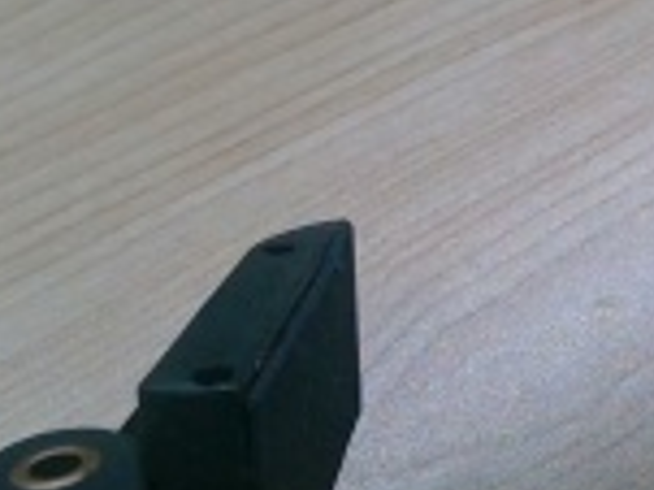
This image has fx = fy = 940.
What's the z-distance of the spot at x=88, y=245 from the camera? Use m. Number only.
0.151

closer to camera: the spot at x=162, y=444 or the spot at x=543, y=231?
spot at x=162, y=444

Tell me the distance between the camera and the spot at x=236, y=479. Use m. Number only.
0.072

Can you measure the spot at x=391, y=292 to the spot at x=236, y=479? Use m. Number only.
0.069

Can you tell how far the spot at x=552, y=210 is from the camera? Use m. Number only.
0.144

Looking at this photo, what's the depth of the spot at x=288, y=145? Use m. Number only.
0.159

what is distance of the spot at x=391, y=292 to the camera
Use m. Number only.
0.139

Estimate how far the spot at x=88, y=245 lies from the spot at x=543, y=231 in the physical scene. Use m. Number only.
0.069

